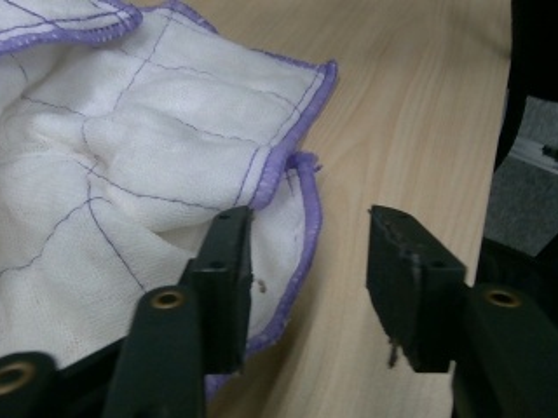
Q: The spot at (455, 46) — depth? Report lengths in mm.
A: About 238 millimetres
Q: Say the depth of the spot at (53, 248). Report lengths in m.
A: About 0.121 metres
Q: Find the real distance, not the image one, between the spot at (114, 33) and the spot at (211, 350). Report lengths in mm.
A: About 157 millimetres
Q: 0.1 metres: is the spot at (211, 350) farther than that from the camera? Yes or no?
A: No
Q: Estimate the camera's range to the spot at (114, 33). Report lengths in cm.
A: About 17.0 centimetres
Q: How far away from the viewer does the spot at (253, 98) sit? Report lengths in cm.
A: About 17.2 centimetres
